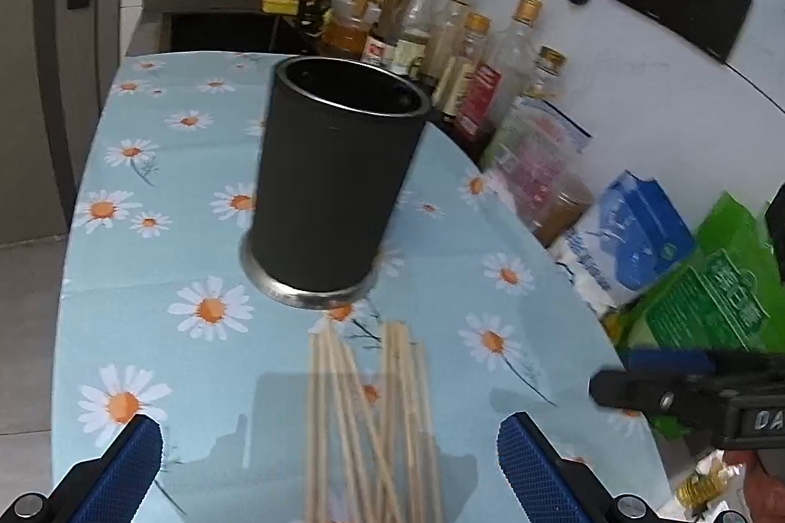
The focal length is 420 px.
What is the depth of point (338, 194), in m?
0.255
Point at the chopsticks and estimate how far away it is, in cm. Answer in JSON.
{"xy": [373, 459], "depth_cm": 25.6}
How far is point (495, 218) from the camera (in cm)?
45.4
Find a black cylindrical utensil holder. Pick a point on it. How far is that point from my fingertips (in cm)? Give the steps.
Where the fingertips would meet: at (332, 411), depth ≈ 13.1 cm
Black cylindrical utensil holder: at (339, 185), depth ≈ 24.9 cm
Forward = object depth - fingertip depth = 24.9 - 13.1 = 11.8 cm
Right of the fingertips ≈ 0.4 cm
Down from the fingertips ≈ -10.5 cm
Distance = sqrt(forward^2 + right^2 + down^2) = sqrt(11.8^2 + 0.4^2 + (-10.5)^2) = 15.8 cm
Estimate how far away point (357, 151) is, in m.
0.230
